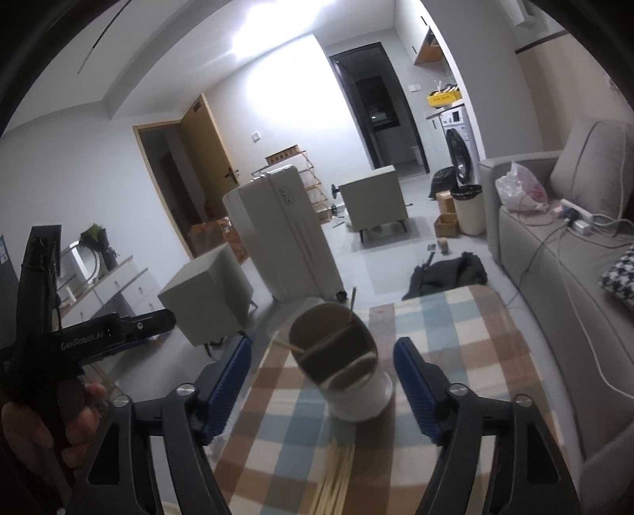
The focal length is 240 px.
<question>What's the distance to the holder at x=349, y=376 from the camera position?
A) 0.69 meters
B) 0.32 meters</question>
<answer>B</answer>
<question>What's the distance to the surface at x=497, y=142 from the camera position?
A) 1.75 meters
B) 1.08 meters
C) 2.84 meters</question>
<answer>B</answer>
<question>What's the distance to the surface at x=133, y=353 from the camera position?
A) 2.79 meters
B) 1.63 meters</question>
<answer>B</answer>
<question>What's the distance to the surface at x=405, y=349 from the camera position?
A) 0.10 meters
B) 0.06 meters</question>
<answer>A</answer>
